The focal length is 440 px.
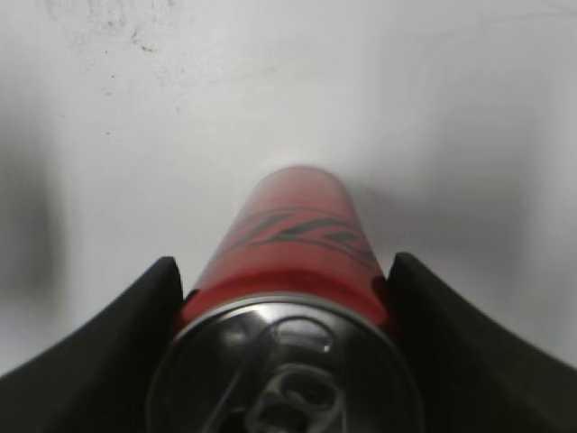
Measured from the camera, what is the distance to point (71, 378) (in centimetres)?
6.8

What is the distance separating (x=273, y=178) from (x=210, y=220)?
4.7 cm

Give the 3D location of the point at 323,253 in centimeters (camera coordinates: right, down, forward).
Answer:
(0.8, 1.2, 10.2)

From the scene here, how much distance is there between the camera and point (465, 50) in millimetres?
204

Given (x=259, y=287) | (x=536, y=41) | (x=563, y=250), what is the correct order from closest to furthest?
1. (x=259, y=287)
2. (x=536, y=41)
3. (x=563, y=250)

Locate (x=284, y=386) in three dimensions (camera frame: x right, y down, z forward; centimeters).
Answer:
(-0.1, 3.4, 8.1)

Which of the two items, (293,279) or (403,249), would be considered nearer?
(293,279)

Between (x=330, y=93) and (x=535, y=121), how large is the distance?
0.097 m

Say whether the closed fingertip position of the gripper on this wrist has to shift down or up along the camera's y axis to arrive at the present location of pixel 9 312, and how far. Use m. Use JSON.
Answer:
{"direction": "down", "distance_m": 0.038}

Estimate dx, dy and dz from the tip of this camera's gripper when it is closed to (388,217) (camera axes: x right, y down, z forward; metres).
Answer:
(0.051, -0.016, 0.104)

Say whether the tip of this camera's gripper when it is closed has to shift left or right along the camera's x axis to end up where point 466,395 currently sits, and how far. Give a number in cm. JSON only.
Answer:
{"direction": "right", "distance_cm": 3.1}

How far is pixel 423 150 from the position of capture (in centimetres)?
21.6

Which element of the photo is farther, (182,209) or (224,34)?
(182,209)

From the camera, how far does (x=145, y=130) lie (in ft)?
0.732

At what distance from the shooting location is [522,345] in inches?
3.08

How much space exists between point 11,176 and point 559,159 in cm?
27.5

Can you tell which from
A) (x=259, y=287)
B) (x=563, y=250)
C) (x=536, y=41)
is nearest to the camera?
(x=259, y=287)

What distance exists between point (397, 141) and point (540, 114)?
66 millimetres

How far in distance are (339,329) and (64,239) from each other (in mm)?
205

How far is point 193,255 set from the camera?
23.8 centimetres

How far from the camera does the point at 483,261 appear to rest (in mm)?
228

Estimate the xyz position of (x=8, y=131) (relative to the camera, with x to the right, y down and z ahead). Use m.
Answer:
(-0.144, -0.035, 0.228)

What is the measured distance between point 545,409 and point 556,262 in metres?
0.196

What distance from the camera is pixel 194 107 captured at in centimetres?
21.9

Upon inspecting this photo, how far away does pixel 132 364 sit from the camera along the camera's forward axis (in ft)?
0.274

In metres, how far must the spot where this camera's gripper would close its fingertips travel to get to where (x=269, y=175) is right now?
0.108
